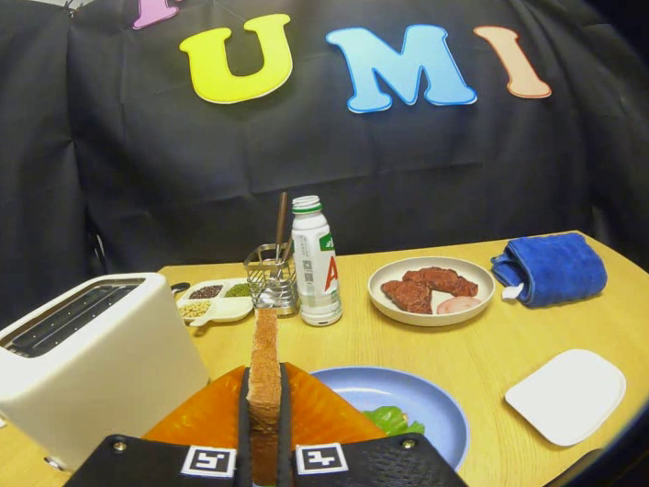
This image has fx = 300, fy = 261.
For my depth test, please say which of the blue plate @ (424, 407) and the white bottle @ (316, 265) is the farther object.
Looks like the white bottle.
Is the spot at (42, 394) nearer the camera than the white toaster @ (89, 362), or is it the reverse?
That's the spot at (42, 394).
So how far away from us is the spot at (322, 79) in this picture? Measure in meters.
Around 0.662 m.
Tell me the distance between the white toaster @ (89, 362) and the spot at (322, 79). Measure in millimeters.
Close to 790 mm.
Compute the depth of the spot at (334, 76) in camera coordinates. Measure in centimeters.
65.9 cm, roughly.
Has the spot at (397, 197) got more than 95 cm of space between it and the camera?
nope
